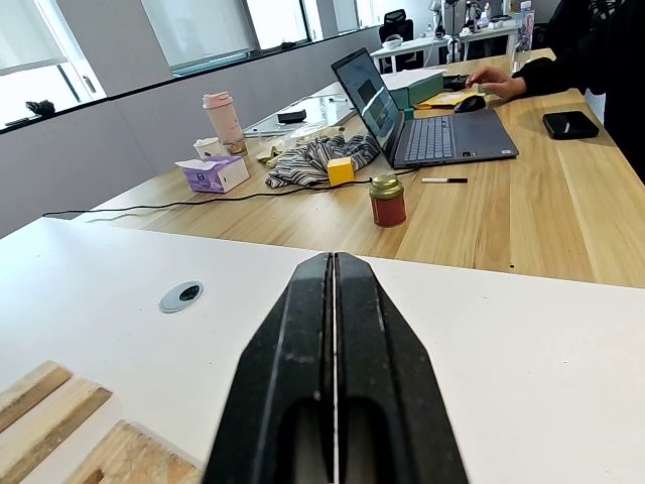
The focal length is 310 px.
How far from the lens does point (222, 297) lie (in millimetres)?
410

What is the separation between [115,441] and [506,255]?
1.458ft

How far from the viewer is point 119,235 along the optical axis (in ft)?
2.141

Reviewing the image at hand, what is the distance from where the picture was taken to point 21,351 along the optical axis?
0.406 meters

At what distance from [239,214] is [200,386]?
0.410 metres

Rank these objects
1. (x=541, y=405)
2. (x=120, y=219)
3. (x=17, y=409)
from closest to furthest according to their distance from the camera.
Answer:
(x=541, y=405)
(x=17, y=409)
(x=120, y=219)

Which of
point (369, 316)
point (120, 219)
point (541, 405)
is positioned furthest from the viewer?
point (120, 219)

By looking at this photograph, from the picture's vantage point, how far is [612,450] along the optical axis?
19.8 cm

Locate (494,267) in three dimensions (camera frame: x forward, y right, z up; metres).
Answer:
(0.374, 0.200, -0.021)

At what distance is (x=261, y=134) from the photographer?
121.4 cm

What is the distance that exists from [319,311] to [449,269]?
1.085 feet

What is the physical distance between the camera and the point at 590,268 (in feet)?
1.123

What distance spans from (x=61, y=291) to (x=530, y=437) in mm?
666

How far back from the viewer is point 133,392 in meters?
0.314

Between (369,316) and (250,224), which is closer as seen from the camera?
(369,316)

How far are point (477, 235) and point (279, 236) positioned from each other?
0.315 m

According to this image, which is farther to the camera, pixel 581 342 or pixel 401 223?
pixel 401 223

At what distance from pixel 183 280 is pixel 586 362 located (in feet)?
1.582

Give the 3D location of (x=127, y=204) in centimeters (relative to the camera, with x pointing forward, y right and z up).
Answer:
(84.9, -56.0, 12.8)

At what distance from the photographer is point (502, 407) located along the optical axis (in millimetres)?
235

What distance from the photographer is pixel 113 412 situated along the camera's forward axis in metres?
0.299

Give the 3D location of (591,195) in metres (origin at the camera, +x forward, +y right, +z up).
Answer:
(0.450, 0.385, 0.081)

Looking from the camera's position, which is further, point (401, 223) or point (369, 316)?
point (401, 223)
